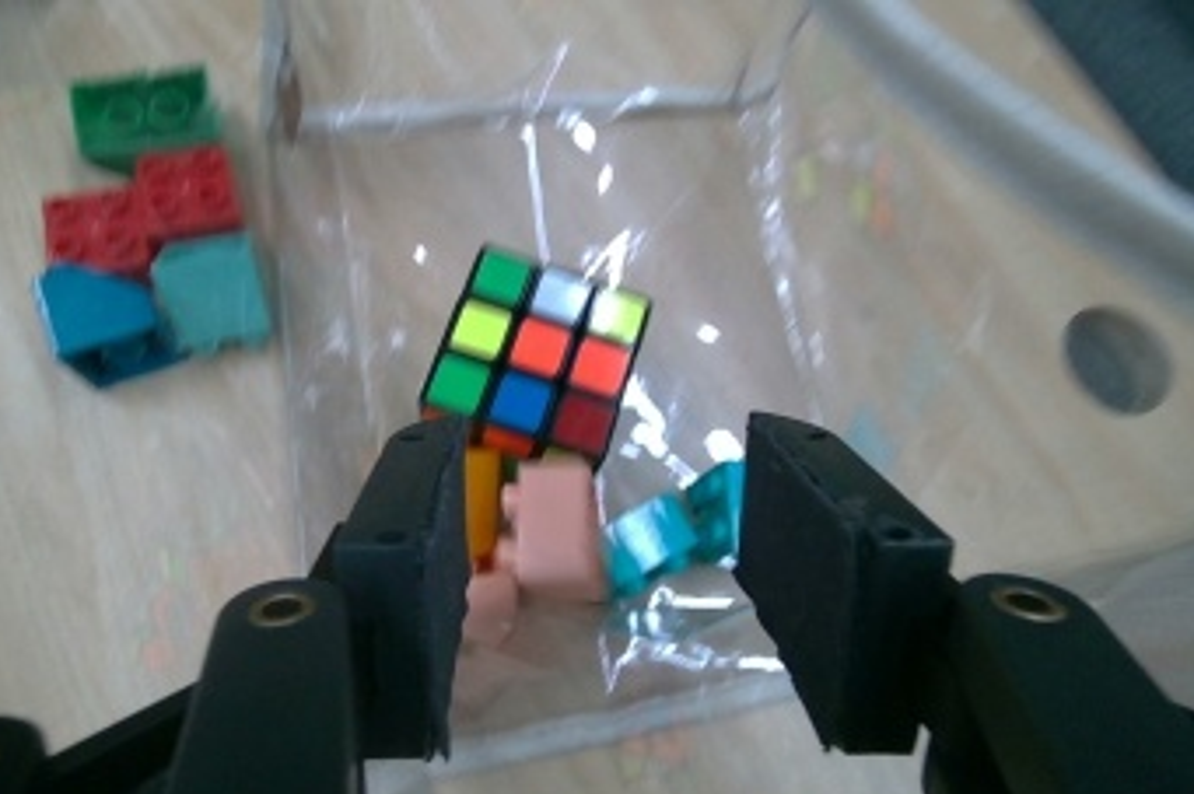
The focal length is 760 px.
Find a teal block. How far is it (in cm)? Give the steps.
Pixel: (204, 271)
Endpoints: (201, 238), (218, 349)
Size in the image = √((218 - 201)² + (349 - 238)²) = 112 px
Physical size ≈ 3.7 cm
Depth = focal length · physical size / size in the image = 760 · 3.7 / 112 = 25.1 cm
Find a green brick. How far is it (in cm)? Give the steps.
Pixel: (148, 113)
Endpoints: (74, 131), (216, 113)
Size in the image = √((216 - 74)² + (131 - 113)²) = 143 px
Physical size ≈ 4.8 cm
Depth = focal length · physical size / size in the image = 760 · 4.8 / 143 = 25.5 cm
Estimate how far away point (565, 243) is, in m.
0.306
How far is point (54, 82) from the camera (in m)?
0.294
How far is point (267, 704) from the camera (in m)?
0.056
